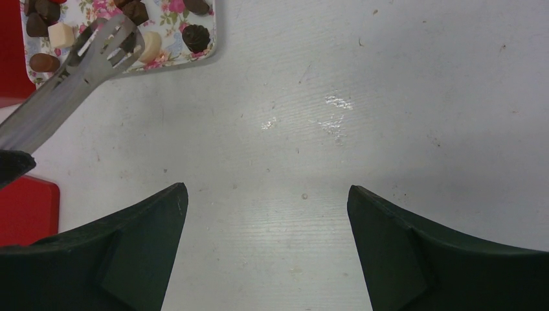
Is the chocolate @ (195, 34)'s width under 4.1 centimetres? Yes.
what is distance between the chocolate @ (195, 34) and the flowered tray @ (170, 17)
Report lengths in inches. I'd say 1.9 inches.
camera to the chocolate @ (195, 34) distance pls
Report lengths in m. Looks like 0.296 metres.
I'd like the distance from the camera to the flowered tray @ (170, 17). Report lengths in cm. Maybe 31.8 centimetres.
